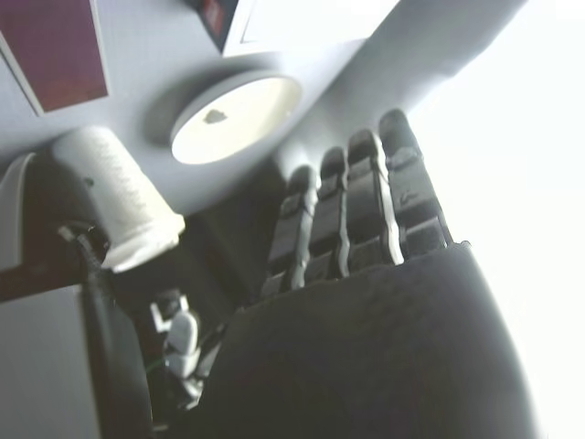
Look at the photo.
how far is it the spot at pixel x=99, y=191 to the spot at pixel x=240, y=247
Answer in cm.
Somewhere around 73.3 centimetres.
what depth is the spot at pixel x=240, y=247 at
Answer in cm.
99.4 centimetres.
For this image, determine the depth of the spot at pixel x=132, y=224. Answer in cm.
Approximately 26.5 centimetres.
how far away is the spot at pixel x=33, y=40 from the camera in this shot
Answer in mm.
Estimated at 176 millimetres.
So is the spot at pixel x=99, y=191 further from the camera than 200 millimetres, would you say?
Yes
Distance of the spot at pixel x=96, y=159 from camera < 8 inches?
No
